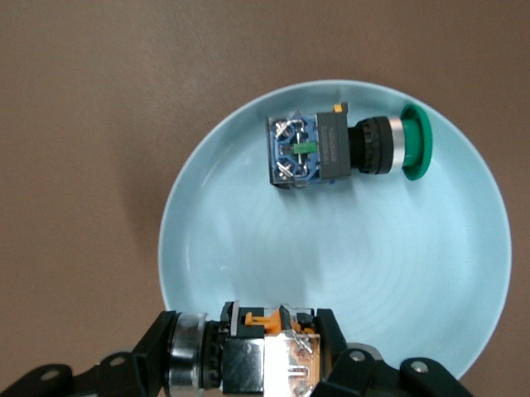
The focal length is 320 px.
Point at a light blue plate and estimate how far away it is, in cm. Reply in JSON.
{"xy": [407, 258], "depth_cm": 18.3}
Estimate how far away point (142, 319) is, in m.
0.189
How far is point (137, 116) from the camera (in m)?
0.185
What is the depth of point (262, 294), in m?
0.185
